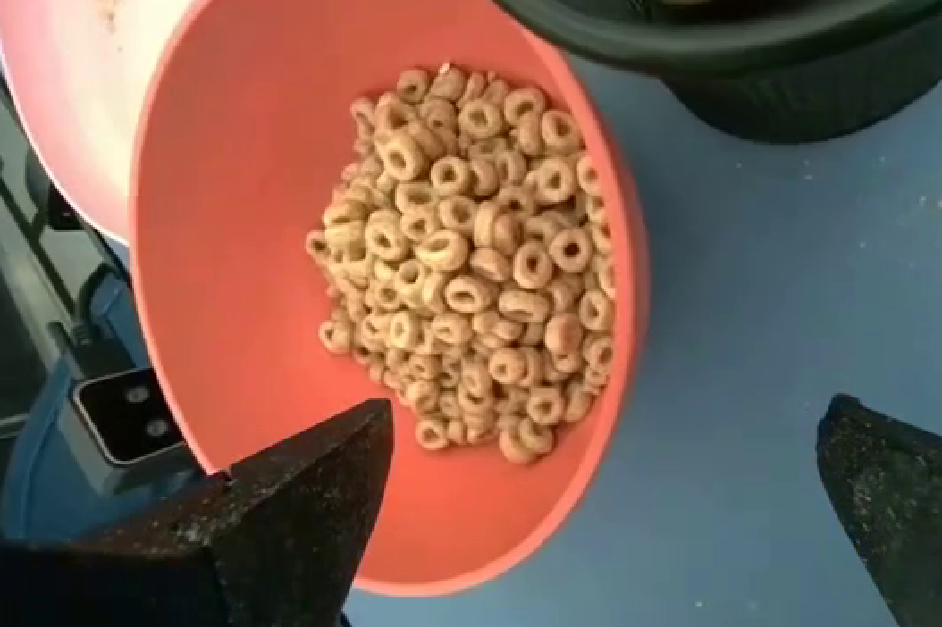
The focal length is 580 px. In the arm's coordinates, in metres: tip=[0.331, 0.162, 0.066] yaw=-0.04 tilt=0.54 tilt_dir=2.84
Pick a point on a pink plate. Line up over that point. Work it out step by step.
Pink plate: pixel (83, 43)
Going straight down, the gripper lands at: (600, 417)
Error right in the image ≈ -0.280 m
Error up in the image ≈ 0.106 m
Image right, in the arm's axes = (cos(yaw), sin(yaw)) = (cos(-0.04), sin(-0.04)) = (0.999, -0.040)
Image up, in the arm's axes = (-sin(yaw), cos(yaw)) = (0.040, 0.999)
Move = error right × image right + error up × image up = -0.280 × (0.999, -0.040) + 0.106 × (0.040, 0.999) = (-0.275, 0.117) m
Target = tip + move = (0.331, 0.162) + (-0.275, 0.117) = (0.056, 0.279) m
Length of the move = √((-0.275)² + 0.117²) = 0.299 m
Lined up before moving (within 0.02 m)? 0.299 ≥ 0.02, so no
